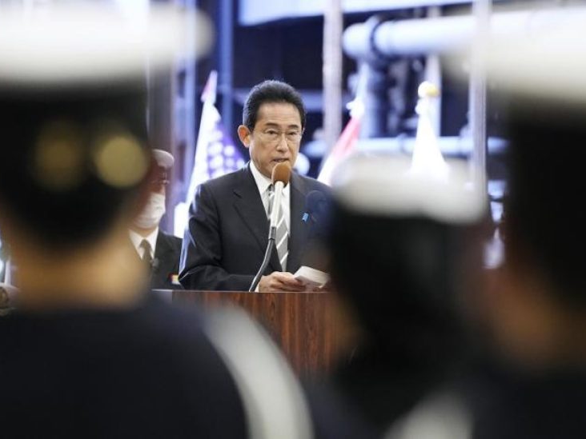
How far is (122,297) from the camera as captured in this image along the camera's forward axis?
6.74ft

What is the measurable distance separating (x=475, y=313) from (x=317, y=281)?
418 cm

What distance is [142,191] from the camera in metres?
2.15

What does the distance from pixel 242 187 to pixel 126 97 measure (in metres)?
5.79

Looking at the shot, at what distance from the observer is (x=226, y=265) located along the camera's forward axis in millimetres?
7554

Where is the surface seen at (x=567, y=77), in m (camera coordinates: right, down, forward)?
(0.20, -0.10, 1.71)

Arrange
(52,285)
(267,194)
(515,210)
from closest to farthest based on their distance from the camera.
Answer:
(515,210) < (52,285) < (267,194)

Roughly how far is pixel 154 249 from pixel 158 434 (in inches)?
291

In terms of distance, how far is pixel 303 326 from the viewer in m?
5.87

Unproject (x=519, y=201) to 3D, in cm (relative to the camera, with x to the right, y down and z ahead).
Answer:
(17, -1, 176)

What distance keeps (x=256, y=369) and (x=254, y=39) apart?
788 inches

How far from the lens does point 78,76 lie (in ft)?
6.78

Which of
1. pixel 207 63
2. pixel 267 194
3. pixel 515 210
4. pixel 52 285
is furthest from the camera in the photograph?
pixel 207 63

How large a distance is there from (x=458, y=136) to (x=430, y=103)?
2024mm

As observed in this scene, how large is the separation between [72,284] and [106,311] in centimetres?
6

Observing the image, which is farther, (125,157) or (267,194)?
(267,194)

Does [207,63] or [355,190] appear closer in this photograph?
[355,190]

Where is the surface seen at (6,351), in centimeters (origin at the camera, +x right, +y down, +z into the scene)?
(-24, 11, 201)

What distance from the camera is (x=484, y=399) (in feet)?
5.94

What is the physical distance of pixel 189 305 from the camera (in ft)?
7.17

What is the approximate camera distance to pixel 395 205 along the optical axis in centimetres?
198

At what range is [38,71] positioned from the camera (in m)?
2.07

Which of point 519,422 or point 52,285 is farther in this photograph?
point 52,285
